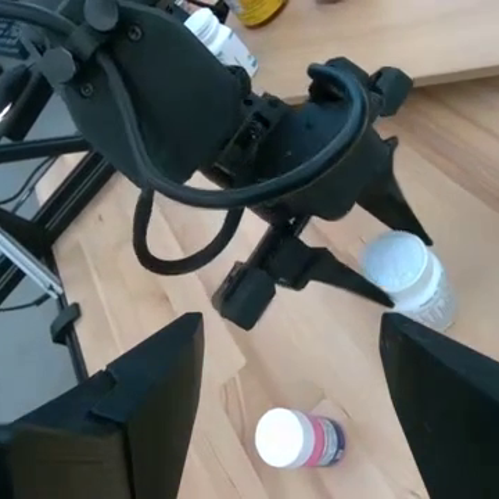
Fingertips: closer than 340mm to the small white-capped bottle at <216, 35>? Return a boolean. False
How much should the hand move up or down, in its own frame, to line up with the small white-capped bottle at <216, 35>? 104mm up
